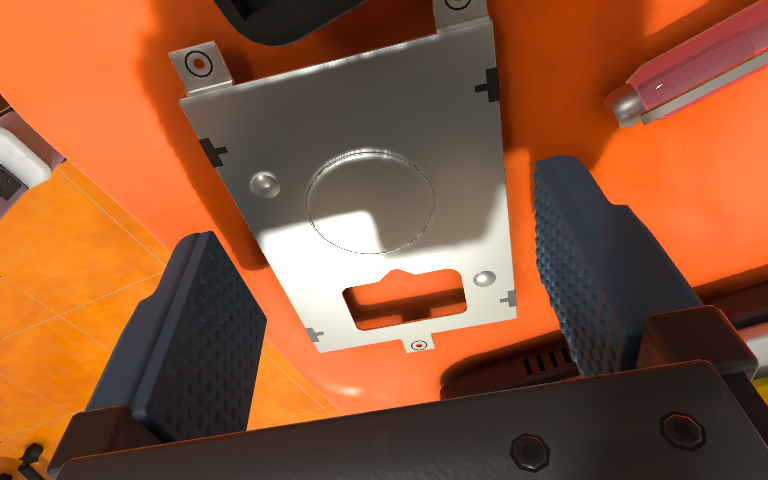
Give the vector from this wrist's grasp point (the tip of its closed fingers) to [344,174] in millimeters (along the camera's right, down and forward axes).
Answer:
(-10, -20, -8)

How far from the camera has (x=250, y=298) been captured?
0.137 meters

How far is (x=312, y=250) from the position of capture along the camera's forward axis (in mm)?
141

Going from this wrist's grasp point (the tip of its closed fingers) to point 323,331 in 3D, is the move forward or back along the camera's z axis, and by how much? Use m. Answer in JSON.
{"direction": "forward", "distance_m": 0.035}

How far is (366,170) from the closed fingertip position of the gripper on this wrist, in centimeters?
2.3

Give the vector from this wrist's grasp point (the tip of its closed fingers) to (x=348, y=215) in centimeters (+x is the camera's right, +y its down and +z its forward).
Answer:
(-1.0, -1.0, 0.1)

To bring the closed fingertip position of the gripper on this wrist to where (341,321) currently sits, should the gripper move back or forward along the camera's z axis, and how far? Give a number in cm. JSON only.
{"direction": "forward", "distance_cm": 3.1}

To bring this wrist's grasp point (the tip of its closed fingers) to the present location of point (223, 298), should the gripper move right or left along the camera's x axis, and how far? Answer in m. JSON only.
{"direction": "left", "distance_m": 0.041}

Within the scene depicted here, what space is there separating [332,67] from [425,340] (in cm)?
10.5

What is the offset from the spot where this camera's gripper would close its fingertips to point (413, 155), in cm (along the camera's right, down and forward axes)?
(0.8, -2.4, -1.1)

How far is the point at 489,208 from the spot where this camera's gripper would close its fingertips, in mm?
32

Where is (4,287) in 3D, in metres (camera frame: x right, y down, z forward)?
(-0.966, 0.121, 1.204)

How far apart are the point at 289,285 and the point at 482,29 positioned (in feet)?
0.303

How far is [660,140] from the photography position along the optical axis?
0.130 metres

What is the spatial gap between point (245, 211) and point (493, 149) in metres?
0.068

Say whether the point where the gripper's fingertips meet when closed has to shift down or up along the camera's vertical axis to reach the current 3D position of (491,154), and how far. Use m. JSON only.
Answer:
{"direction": "up", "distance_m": 0.025}

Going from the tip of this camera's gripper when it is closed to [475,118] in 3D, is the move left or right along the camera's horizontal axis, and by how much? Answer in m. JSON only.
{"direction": "right", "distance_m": 0.022}

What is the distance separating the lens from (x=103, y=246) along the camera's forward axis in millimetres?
1127

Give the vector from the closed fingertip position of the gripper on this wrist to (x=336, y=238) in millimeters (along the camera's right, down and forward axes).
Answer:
(-14, -3, 7)

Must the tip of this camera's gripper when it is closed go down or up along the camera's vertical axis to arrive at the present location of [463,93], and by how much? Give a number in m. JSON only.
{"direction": "up", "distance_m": 0.037}
